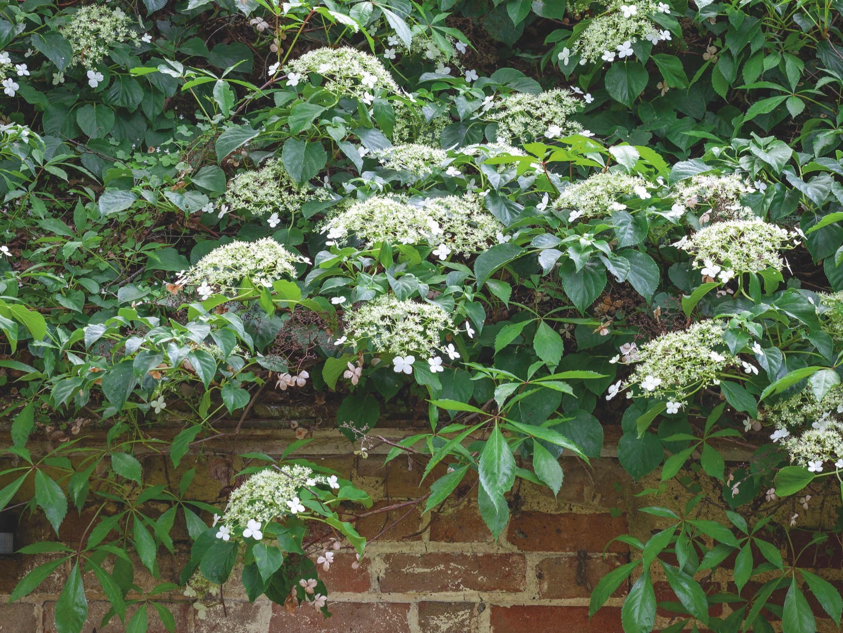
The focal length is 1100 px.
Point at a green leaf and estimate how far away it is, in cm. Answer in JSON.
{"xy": [496, 467], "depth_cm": 138.3}
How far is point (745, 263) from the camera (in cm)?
150.4
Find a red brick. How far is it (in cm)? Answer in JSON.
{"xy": [453, 573], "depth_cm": 176.2}
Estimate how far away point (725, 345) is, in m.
1.496
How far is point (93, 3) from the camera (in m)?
2.081
